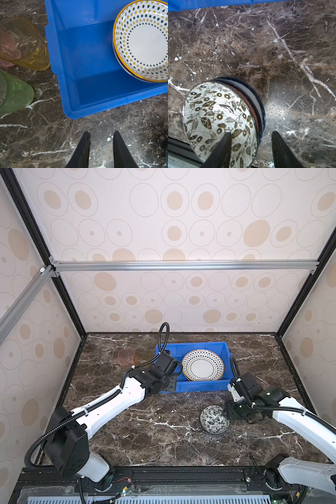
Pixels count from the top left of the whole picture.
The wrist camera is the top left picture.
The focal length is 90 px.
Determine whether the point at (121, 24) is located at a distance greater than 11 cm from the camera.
Yep

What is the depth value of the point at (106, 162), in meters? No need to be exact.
0.23 m

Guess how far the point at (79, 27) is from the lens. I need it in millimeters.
286 mm

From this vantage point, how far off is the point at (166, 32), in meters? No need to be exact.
0.23 m

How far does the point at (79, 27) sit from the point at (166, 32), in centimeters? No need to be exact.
25 cm

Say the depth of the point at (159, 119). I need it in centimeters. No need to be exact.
23 cm

